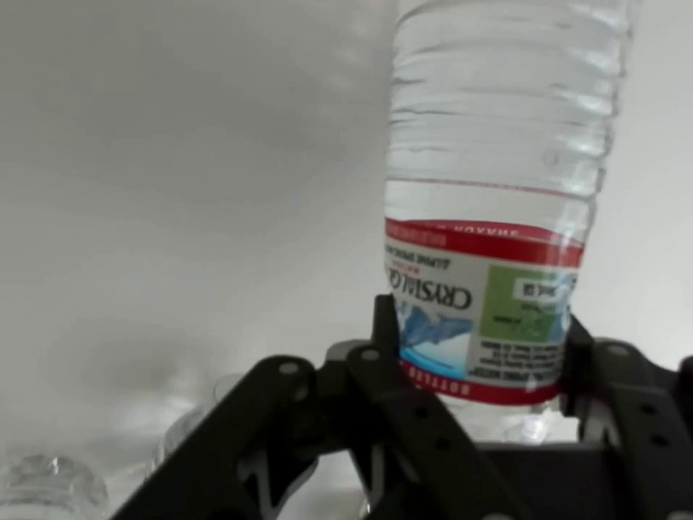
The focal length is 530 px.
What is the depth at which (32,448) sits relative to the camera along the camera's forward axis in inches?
10.31

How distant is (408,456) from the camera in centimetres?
8.5

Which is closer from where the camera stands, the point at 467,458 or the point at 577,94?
the point at 467,458

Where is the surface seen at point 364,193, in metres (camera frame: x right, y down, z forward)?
(0.008, -0.028, 0.219)

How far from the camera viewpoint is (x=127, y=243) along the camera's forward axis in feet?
0.69

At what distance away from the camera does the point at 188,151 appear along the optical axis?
19.7 centimetres

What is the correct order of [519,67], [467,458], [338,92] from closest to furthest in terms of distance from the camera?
[467,458] → [519,67] → [338,92]

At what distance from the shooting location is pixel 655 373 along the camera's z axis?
0.389 feet

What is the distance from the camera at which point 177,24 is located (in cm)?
17.4

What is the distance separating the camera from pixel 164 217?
0.21 metres

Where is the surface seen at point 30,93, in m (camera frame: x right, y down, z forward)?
(-0.102, -0.054, 0.178)

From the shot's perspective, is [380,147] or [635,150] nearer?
[380,147]

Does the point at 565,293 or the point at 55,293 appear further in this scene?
the point at 55,293

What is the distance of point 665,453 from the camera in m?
0.08

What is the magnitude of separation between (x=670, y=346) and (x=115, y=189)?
0.31 m

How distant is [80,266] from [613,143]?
0.747 ft

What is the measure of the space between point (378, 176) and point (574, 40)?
4.29 inches

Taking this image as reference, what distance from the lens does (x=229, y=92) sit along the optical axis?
18.8cm

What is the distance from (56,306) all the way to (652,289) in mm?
290

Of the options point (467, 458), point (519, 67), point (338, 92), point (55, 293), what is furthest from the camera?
point (55, 293)

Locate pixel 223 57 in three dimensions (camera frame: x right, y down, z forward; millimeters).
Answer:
(-41, -68, 182)

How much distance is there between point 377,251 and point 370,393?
132 mm

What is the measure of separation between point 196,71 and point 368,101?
0.06m
